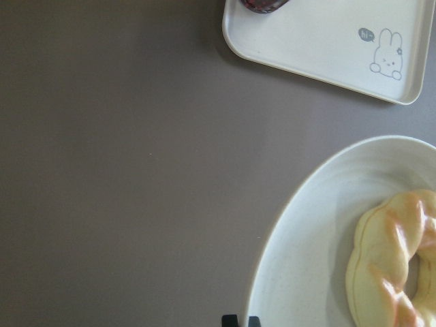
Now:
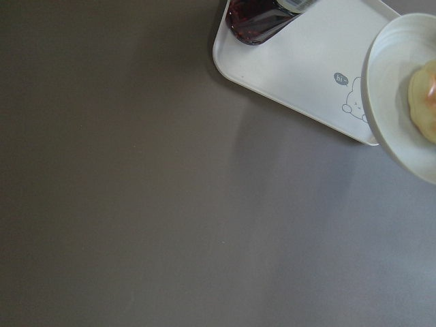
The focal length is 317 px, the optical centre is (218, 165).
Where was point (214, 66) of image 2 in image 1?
[225, 45]
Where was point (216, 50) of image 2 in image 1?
[226, 26]
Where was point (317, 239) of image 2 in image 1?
hidden
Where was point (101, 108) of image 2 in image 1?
[110, 116]
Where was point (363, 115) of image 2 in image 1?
[393, 72]
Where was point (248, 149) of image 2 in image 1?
[275, 132]
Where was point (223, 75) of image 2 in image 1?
[237, 54]
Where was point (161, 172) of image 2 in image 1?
[186, 174]
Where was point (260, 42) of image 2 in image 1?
[274, 8]
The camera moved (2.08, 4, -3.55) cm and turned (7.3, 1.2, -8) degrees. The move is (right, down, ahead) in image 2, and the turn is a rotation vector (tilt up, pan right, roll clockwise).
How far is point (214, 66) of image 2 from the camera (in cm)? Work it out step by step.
In image 1: (225, 45)
Lens distortion: small
With the camera's turn undone = (225, 45) rotated by (-7.3, -1.2, 8) degrees = (231, 91)
Disparity in y = 91 - 66 = 25 px
Pixels from centre = 91 - 165 = -74 px
Depth = (focal length × move down - pixels from centre × move ahead) / disparity = (317 × 4 - (-74) × (-3.55)) / 25 = (1268 - 262.7) / 25 = 1005.3 / 25 = 40.2 cm
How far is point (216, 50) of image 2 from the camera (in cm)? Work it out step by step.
In image 1: (226, 26)
Lens distortion: small
With the camera's turn undone = (226, 26) rotated by (-7.3, -1.2, 8) degrees = (235, 74)
Disparity in y = 74 - 50 = 24 px
Pixels from centre = 74 - 165 = -91 px
Depth = (focal length × move down - pixels from centre × move ahead) / disparity = (317 × 4 - (-91) × (-3.55)) / 24 = (1268 - 323.05) / 24 = 944.95 / 24 = 39.4 cm
